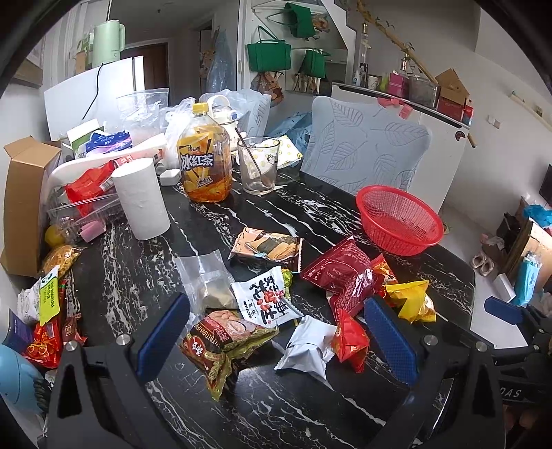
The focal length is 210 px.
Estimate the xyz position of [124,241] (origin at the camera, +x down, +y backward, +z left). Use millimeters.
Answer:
(14, -320, 278)

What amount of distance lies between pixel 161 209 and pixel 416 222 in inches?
19.10

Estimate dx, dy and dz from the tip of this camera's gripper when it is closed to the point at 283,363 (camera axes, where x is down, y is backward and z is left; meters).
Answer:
(0.091, -0.047, -0.008)

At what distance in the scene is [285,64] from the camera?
158.0cm

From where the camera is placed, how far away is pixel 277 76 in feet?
5.601

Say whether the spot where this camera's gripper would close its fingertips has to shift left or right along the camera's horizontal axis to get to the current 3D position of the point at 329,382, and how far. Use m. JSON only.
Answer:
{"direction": "right", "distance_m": 0.058}

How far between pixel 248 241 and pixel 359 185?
50.1 centimetres

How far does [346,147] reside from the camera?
65.6cm

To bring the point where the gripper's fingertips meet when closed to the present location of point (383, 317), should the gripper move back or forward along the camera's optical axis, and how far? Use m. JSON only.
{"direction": "back", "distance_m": 0.046}

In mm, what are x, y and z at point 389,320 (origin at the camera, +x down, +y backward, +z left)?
(39, -80, -52)

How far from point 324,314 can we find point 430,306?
0.475 ft

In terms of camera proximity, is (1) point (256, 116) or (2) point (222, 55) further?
(2) point (222, 55)

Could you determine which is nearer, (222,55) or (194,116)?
(194,116)

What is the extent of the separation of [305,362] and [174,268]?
0.725 feet

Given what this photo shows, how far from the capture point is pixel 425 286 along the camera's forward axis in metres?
0.221

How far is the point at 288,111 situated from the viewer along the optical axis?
6.574ft

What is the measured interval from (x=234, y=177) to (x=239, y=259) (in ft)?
0.881

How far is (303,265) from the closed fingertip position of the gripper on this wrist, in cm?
17.7

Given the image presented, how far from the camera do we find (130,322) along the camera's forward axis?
0.689ft

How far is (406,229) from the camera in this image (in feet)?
1.217

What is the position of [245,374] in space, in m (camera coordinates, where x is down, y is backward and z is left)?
(0.146, -0.184, 0.031)

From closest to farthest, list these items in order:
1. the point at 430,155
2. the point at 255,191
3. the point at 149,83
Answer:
the point at 255,191 → the point at 430,155 → the point at 149,83

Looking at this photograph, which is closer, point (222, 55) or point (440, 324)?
point (440, 324)

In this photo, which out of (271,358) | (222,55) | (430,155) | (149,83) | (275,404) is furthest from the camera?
(149,83)

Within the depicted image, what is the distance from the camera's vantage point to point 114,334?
191 mm

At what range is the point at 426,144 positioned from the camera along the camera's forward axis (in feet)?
1.564

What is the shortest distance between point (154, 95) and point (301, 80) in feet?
7.060
